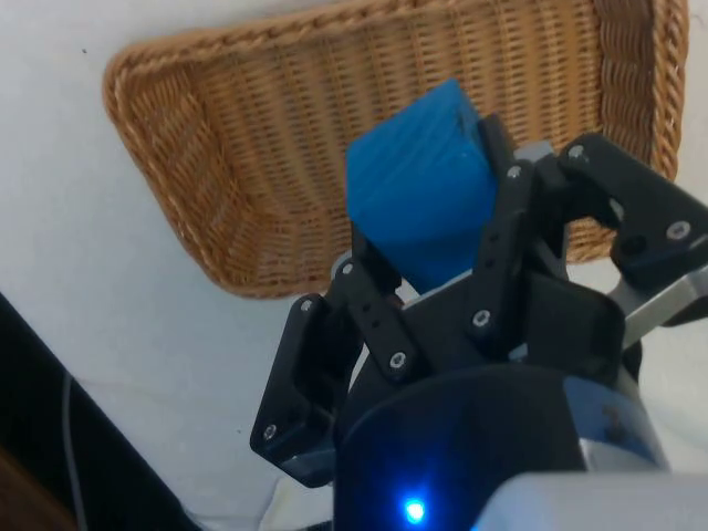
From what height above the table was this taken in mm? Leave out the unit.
387
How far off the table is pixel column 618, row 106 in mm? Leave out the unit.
25
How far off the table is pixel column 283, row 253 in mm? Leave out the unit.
31
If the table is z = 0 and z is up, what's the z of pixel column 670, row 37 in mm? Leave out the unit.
61
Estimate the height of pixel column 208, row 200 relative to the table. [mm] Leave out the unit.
40
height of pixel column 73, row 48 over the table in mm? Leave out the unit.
0
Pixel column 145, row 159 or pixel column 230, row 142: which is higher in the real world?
pixel column 145, row 159
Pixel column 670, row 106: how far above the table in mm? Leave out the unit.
60
